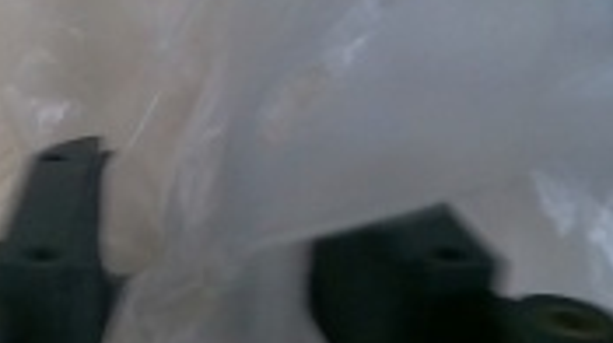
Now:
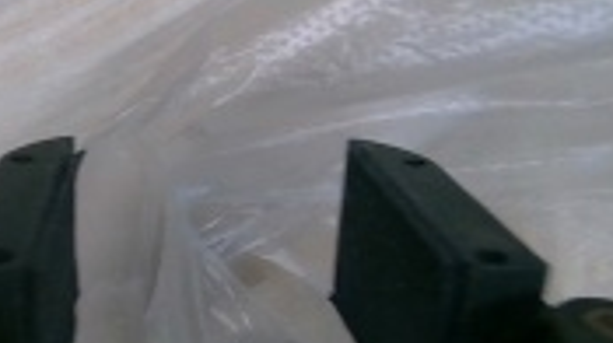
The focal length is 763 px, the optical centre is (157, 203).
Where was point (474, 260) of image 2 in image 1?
on the gripper
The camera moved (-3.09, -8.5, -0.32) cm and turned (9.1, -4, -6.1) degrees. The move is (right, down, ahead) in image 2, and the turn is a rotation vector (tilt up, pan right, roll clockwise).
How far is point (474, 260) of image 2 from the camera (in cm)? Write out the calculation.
Match in image 1: it moves with the camera, so can't triangulate
Depth ≈ 7.6 cm
